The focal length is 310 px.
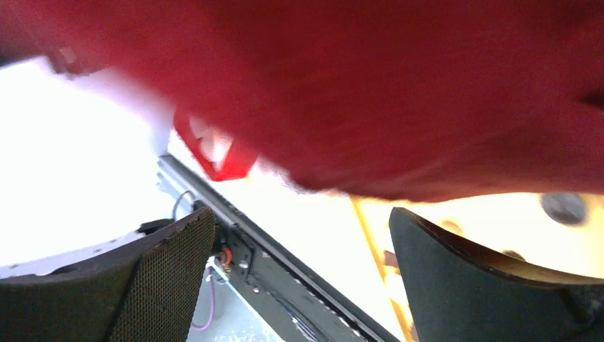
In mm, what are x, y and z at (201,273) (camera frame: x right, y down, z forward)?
(-44, 43, 131)

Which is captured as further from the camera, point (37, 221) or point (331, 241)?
point (37, 221)

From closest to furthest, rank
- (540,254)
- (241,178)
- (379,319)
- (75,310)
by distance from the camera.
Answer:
(75,310) < (540,254) < (379,319) < (241,178)

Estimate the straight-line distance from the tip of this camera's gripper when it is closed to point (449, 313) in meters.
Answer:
0.077

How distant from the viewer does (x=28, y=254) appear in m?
0.655

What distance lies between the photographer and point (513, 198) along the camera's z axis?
273mm

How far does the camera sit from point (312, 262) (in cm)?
44.9

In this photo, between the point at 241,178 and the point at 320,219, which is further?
the point at 241,178

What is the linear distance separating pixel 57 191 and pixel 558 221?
83.2 cm

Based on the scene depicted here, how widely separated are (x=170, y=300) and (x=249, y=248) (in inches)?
17.76

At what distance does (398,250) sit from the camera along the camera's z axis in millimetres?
138

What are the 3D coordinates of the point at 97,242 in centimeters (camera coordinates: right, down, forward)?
(-51.2, 16.8, 75.5)

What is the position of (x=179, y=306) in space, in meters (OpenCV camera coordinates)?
(-0.044, 0.047, 0.109)

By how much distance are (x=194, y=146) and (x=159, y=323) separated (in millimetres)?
509

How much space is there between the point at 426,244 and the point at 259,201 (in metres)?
0.425

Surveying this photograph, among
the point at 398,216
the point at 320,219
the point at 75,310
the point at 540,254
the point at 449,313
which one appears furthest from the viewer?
the point at 320,219

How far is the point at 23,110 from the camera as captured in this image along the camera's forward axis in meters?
0.552

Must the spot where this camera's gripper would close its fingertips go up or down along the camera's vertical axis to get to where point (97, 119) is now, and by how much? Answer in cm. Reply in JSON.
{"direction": "up", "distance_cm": 13.5}

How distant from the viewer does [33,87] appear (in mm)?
549

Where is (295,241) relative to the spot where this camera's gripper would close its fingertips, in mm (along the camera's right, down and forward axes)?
(-14, 82, 318)

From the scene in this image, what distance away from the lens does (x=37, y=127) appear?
0.577 metres

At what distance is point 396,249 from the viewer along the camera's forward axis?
5.58 inches

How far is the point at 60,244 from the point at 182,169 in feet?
1.085

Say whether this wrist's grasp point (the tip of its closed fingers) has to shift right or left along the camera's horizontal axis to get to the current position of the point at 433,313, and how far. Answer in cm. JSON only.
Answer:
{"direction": "right", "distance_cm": 4.3}

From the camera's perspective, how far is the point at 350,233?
0.398 m

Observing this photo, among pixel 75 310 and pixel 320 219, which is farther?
pixel 320 219

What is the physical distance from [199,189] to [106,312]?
597 millimetres
